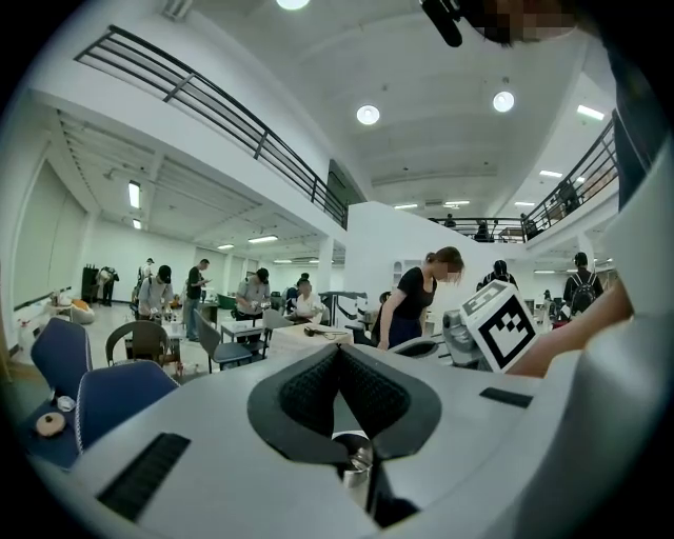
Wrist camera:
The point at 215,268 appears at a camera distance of 6.74 metres.
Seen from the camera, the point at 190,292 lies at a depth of 2.98 metres.
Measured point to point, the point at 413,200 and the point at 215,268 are 10.91 metres apart.
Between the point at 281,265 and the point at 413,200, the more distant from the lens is the point at 281,265.
